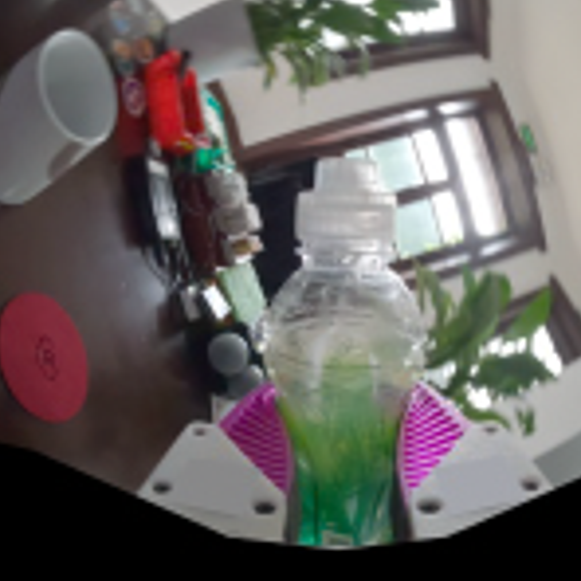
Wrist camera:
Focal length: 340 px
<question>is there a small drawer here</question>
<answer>No.</answer>
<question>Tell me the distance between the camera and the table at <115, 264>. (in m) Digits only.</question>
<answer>0.30</answer>
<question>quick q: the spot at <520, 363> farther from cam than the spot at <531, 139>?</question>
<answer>No.</answer>
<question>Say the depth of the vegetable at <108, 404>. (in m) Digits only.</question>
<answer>Vegetable not found.</answer>
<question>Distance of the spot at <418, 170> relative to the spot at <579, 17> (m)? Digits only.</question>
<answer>2.35</answer>
